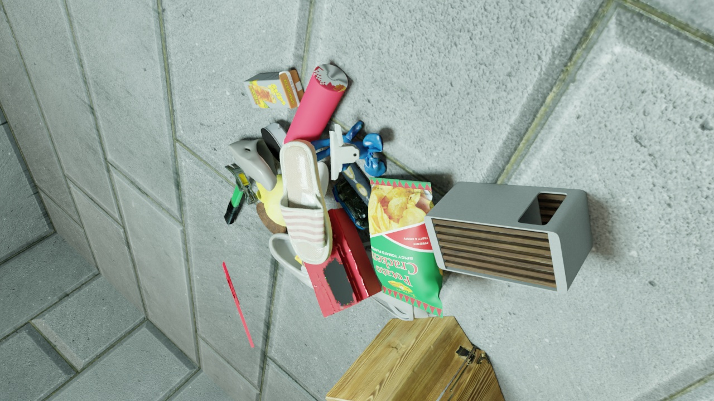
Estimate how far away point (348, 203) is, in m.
1.09
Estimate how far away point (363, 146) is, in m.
0.98
